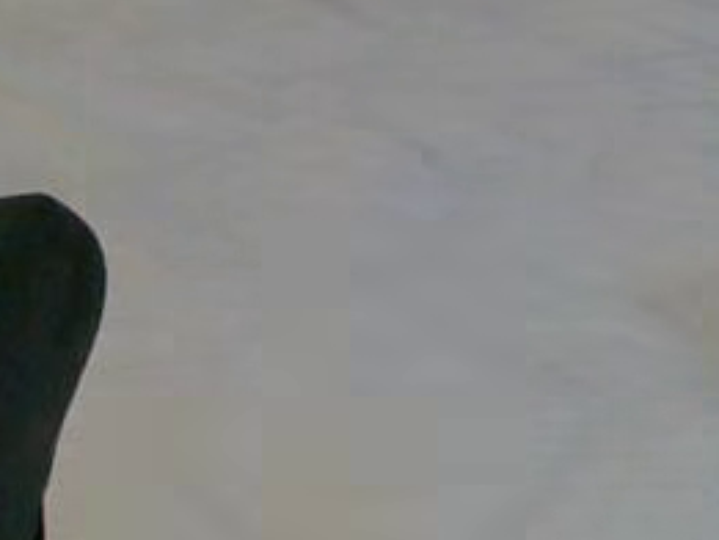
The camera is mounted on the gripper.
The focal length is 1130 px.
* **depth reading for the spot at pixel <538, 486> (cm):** 32.5
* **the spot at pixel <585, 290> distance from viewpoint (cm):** 39.0
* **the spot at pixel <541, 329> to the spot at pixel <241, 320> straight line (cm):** 10.0
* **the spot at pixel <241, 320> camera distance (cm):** 38.0
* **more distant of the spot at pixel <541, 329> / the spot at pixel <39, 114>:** spot at pixel <39, 114>
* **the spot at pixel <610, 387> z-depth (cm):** 35.5
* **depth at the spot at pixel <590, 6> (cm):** 55.8
